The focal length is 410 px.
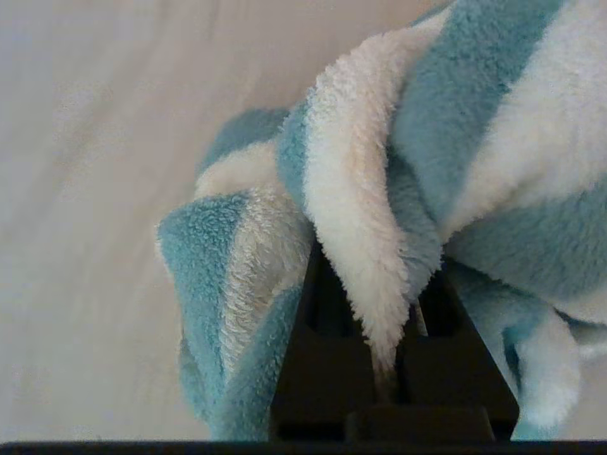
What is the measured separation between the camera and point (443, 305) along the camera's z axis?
0.089 m

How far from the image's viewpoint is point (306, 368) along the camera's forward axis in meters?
0.073

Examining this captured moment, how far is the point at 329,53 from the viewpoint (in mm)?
174

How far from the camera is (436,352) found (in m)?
0.076

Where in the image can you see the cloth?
(500, 158)

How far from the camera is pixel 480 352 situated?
0.244ft
